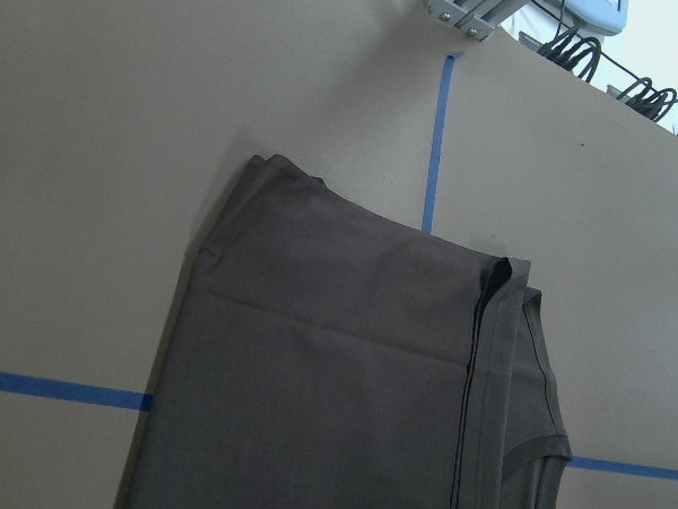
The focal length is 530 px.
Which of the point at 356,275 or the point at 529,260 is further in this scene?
the point at 529,260

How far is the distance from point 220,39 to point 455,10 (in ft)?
0.718

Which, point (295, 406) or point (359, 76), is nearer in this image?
point (295, 406)

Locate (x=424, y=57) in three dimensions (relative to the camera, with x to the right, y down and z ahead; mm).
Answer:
(78, -180, 480)

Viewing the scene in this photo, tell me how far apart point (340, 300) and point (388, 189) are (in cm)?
10.5

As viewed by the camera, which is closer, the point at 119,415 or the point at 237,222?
the point at 119,415

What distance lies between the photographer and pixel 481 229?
18.81 inches

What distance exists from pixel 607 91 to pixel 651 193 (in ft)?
0.631

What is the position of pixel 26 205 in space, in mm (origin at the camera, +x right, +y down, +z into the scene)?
(-185, -29, 312)

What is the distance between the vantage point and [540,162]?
0.531 meters

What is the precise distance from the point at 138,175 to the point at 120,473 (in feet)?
0.605

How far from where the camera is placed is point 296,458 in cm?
36.1

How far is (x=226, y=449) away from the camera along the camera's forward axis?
340 mm

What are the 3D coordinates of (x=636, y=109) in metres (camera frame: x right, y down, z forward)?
(0.411, -0.201, 0.725)

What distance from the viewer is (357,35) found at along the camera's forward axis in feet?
1.473

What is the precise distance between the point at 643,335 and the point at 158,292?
1.642 feet

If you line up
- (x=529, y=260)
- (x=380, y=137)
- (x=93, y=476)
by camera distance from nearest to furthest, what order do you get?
1. (x=93, y=476)
2. (x=380, y=137)
3. (x=529, y=260)

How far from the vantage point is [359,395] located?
1.283 feet

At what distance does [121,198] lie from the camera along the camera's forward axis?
337 millimetres

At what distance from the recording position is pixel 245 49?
39.7 centimetres

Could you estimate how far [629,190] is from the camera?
594mm

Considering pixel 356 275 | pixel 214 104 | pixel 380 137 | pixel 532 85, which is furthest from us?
pixel 532 85

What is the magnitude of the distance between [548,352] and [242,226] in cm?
31.0
